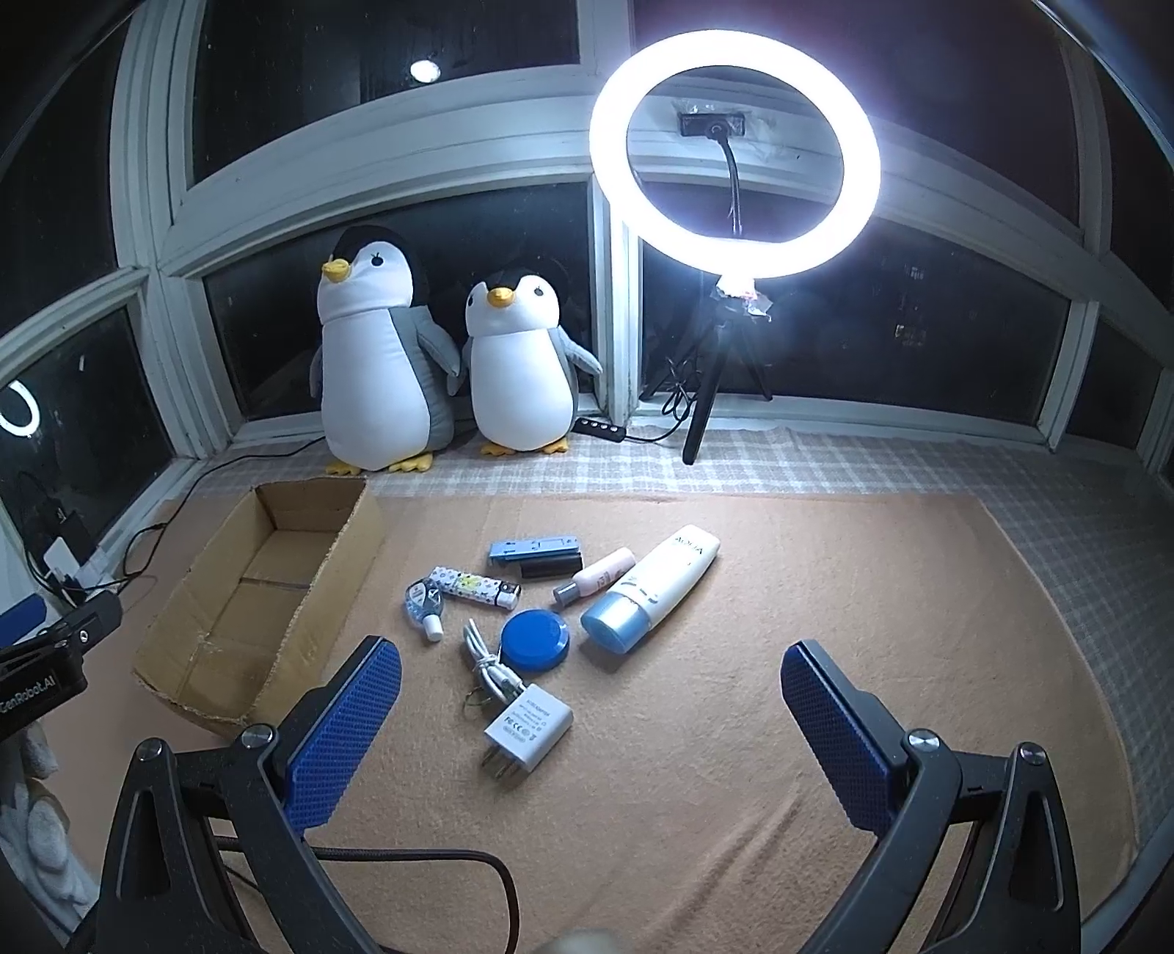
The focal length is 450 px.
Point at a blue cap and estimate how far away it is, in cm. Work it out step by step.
Pixel: (617, 624)
Endpoints: (596, 601), (635, 643)
Span in the image = sqrt((635 - 596)^2 + (643 - 601)^2) = 57 px
Real span ≈ 4.2 cm
Depth = focal length * real span / span in the image = 450 * 4.2 / 57 = 33.2 cm
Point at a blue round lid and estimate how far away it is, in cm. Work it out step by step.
Pixel: (536, 637)
Endpoints: (500, 640), (569, 640)
Span in the image = 569 - 500 = 69 px
Real span ≈ 5.0 cm
Depth = focal length * real span / span in the image = 450 * 5.0 / 69 = 32.6 cm
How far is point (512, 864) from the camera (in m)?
0.20
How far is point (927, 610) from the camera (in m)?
0.32
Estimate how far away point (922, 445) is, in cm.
54.8
